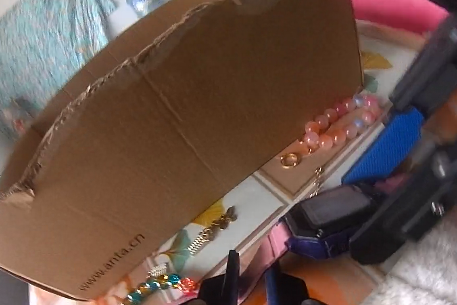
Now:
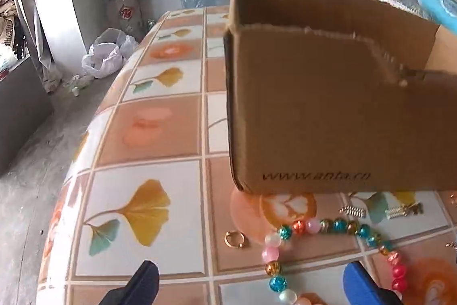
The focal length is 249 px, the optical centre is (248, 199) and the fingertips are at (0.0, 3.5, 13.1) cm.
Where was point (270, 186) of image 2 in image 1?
[97, 288]
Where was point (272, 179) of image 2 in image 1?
[91, 284]
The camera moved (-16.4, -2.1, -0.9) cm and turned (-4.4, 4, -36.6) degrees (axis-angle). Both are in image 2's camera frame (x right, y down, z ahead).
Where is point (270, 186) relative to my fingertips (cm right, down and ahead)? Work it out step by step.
In image 1: (97, 288)
Lens distortion: too large to triangulate
Estimated depth: about 16.3 cm
Right of the camera = (x - centre x) * depth / focal length = (270 - 248) * 16.3 / 249 = 1.4 cm
Down from the camera = (y - centre y) * depth / focal length = (186 - 199) * 16.3 / 249 = -0.9 cm
From the fingertips = (right, down, depth) - fingertips = (1.4, -0.9, 16.3) - (0.0, 3.5, 13.1) = (1.4, -4.4, 3.2) cm
Would the fingertips close on that exact spot? no
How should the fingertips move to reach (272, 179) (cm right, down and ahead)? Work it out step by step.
In image 1: (91, 284)
Lens distortion: too large to triangulate
Estimated depth: about 15.7 cm
Right of the camera = (x - centre x) * depth / focal length = (272 - 248) * 15.7 / 249 = 1.5 cm
Down from the camera = (y - centre y) * depth / focal length = (179 - 199) * 15.7 / 249 = -1.3 cm
From the fingertips = (right, down, depth) - fingertips = (1.5, -1.3, 15.7) - (0.0, 3.5, 13.1) = (1.5, -4.8, 2.6) cm
Would the fingertips close on that exact spot? no
